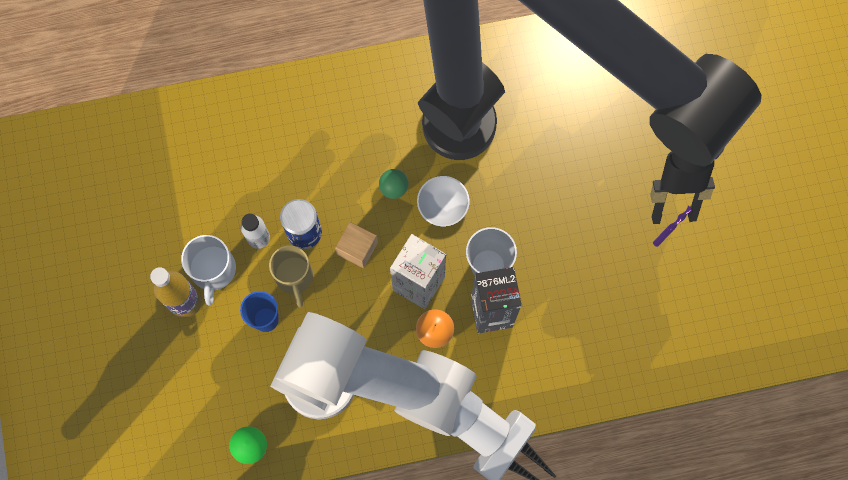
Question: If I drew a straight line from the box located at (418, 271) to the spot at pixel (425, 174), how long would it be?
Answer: 1 ft

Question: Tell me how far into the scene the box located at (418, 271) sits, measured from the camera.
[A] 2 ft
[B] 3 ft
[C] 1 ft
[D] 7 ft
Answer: [D] 7 ft

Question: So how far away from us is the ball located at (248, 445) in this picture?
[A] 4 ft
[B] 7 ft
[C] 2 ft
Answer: [B] 7 ft

